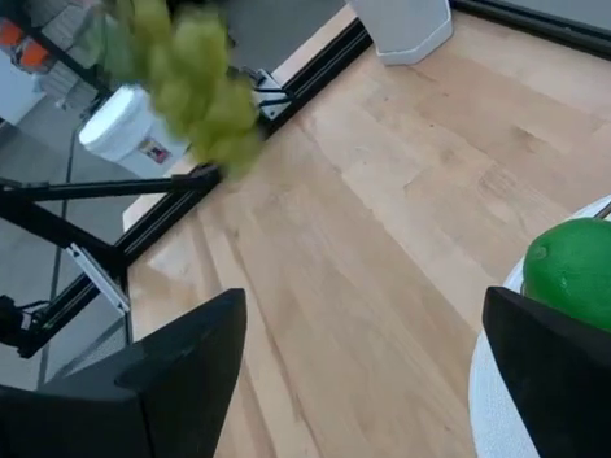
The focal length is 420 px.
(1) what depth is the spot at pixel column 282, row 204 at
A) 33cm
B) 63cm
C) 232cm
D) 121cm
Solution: B
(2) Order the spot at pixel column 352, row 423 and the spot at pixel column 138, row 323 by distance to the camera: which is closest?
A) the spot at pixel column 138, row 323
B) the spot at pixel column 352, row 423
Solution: B
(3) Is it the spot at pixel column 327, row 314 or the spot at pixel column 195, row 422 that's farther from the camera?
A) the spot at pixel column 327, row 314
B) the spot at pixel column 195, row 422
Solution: A
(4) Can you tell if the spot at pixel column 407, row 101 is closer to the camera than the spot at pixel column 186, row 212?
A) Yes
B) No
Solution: A
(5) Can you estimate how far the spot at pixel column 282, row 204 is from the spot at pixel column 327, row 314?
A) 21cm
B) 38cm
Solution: A
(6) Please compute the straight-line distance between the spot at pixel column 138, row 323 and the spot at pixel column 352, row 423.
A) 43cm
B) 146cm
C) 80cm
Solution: A
